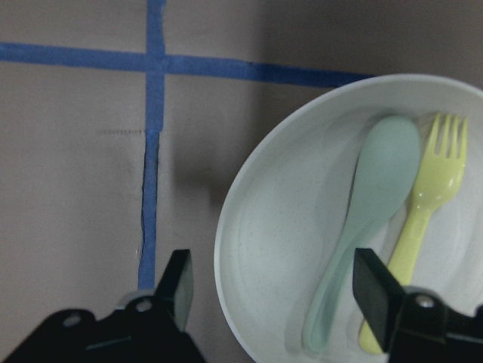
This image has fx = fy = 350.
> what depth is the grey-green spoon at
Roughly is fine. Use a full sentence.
Measured from the camera, the grey-green spoon is 202 millimeters away.
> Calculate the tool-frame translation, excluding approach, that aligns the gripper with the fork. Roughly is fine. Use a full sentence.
The sideways and vertical offset from the gripper's axis to the fork is 98 millimeters right and 36 millimeters up.
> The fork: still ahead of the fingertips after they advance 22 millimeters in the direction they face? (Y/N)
Y
